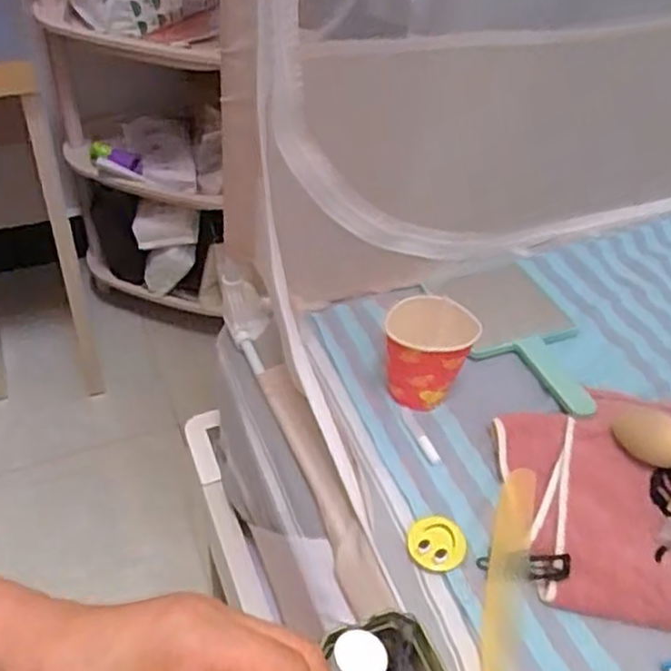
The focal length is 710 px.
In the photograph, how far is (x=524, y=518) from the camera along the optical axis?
0.541 meters

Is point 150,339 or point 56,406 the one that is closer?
point 56,406

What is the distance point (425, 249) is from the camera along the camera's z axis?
0.737m

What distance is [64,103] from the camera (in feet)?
3.896

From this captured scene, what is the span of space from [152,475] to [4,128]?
646 mm

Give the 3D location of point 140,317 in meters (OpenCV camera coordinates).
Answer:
(-0.395, -0.037, 1.425)

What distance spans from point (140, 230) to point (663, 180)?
32.51 inches

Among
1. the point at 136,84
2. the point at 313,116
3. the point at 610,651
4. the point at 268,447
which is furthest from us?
the point at 136,84

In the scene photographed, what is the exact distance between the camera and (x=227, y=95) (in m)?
0.541

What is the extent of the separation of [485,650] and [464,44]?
1.535 ft

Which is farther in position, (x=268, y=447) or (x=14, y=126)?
(x=14, y=126)

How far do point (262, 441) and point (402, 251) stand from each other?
0.238 m

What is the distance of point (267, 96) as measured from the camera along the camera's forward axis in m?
0.538

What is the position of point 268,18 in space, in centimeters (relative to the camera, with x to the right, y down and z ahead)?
(-5.0, -23.4, 51.7)

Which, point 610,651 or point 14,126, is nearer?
point 610,651

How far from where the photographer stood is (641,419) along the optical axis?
23.08 inches

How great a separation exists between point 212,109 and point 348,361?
2.484 ft

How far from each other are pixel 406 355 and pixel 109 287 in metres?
0.966

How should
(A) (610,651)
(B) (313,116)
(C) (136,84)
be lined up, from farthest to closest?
(C) (136,84)
(B) (313,116)
(A) (610,651)

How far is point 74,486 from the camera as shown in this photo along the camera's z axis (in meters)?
1.178

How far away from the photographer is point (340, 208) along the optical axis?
63.5cm

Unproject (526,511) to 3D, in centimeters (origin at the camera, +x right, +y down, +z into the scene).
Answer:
(14.4, 13.3, 54.4)

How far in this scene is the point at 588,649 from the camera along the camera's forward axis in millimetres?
486
